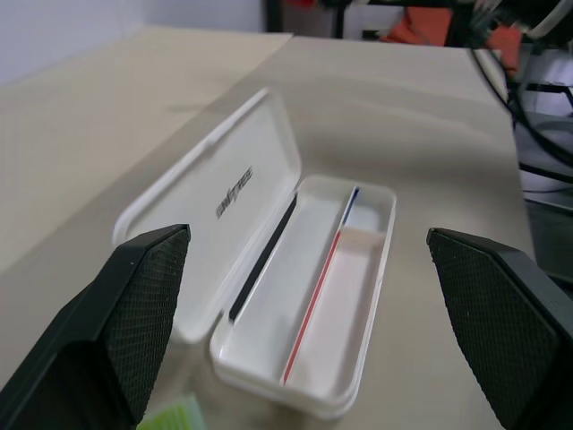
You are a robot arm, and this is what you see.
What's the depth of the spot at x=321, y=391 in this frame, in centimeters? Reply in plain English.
The range from the camera to the spot at x=321, y=391 is 20.3 cm.

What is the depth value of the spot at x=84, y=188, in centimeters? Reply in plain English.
The camera sees the spot at x=84, y=188 at a depth of 37.8 cm.

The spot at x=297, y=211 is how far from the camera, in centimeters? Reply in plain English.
The spot at x=297, y=211 is at a depth of 31.5 cm.

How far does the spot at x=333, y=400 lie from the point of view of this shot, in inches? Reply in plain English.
The spot at x=333, y=400 appears at a camera distance of 7.8 in.

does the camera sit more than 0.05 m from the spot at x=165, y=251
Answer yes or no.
Yes.

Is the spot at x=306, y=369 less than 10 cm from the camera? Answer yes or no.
No.

